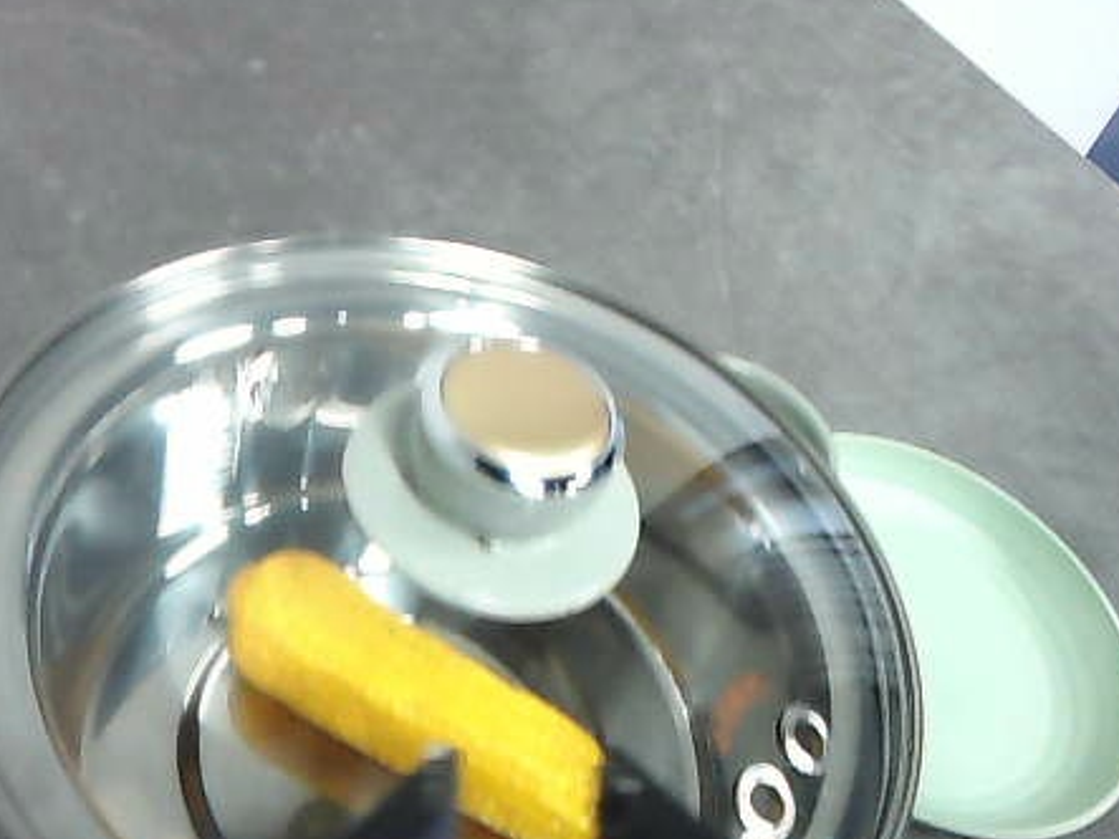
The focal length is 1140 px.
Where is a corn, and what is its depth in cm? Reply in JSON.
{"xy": [317, 643], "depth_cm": 31.5}
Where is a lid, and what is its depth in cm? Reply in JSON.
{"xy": [170, 438], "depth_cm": 32.0}
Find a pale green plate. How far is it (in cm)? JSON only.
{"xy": [1029, 668], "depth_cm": 51.4}
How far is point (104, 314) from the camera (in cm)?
30.3
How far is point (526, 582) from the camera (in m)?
0.248
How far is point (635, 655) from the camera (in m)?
0.368
